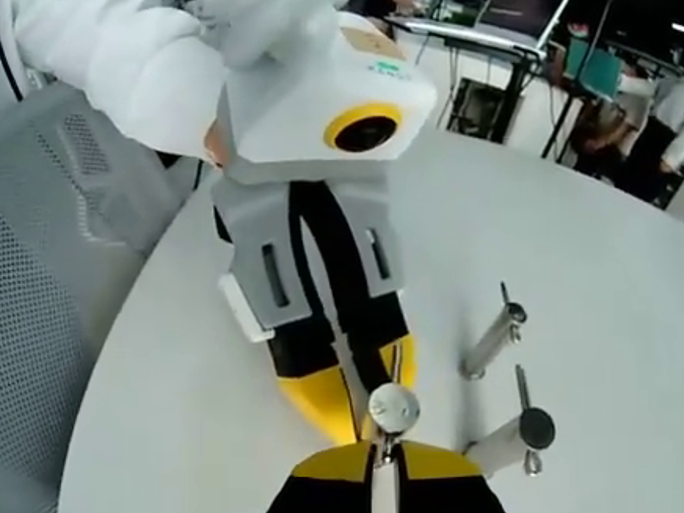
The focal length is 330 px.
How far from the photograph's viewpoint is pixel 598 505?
117 mm

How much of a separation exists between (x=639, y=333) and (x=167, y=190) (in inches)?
18.96

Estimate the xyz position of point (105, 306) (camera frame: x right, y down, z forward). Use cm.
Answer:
(-19.0, 3.3, 21.5)

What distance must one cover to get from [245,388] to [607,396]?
0.261 meters

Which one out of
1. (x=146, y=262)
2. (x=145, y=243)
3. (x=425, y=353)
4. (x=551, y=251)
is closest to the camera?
(x=425, y=353)

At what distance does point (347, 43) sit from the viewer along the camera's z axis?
0.089 m

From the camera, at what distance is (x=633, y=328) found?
0.752ft

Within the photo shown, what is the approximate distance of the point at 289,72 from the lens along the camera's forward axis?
9.2 centimetres

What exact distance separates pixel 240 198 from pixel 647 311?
40.4 cm

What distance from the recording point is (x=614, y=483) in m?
0.125

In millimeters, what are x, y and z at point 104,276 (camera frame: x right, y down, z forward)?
(-193, 10, 219)

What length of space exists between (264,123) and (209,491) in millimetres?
167

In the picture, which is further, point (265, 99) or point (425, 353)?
point (425, 353)

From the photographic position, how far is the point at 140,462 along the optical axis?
0.428 ft

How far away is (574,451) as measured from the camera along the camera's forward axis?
0.148 m

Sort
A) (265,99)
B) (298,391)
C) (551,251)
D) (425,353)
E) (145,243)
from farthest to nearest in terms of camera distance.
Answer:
(551,251), (145,243), (425,353), (298,391), (265,99)

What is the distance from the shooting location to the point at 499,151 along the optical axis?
1.534ft

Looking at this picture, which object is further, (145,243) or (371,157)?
(145,243)

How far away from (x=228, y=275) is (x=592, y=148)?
7.419ft

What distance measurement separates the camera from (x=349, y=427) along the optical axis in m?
0.126

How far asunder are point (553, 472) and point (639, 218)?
0.533m

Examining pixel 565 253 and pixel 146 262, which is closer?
pixel 146 262

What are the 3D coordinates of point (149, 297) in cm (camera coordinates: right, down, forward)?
(-14.0, 2.5, 21.2)
